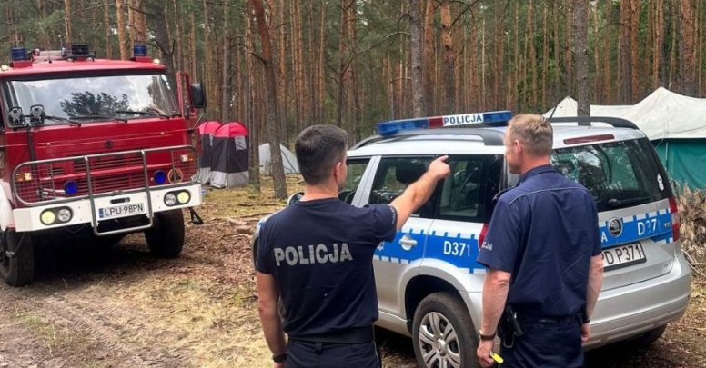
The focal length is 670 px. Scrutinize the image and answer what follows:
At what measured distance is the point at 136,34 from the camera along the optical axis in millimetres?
17667

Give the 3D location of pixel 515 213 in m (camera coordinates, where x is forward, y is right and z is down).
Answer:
(3.01, 0.73, 0.13)

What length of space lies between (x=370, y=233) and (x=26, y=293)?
7.46 meters

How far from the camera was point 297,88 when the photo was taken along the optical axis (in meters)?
34.2

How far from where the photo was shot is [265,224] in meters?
2.74

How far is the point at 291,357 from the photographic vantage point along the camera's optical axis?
2.71 metres

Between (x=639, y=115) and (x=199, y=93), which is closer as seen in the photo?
(x=199, y=93)

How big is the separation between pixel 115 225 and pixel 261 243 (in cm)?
674

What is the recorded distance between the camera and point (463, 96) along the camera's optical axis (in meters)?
43.5

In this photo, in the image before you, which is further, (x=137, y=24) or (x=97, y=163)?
(x=137, y=24)

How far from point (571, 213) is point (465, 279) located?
1.48 meters

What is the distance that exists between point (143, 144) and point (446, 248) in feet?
17.9

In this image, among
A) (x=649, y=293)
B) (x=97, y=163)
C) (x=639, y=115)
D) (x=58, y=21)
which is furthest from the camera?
(x=58, y=21)

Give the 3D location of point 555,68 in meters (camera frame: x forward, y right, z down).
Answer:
(40.04, 12.11, -6.91)

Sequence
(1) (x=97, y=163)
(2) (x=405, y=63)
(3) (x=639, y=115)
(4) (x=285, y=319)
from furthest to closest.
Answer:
(2) (x=405, y=63) > (3) (x=639, y=115) > (1) (x=97, y=163) > (4) (x=285, y=319)

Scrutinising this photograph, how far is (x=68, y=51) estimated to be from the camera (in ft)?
31.7

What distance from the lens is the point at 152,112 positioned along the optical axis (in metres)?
9.02

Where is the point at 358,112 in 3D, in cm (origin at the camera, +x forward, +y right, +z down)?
(3604, 28, -383)

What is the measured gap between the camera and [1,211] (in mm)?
8106

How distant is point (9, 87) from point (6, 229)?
1.73m

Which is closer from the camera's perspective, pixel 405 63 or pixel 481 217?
pixel 481 217

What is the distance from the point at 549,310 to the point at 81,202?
659cm

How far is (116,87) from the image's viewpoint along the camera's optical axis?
8918 mm
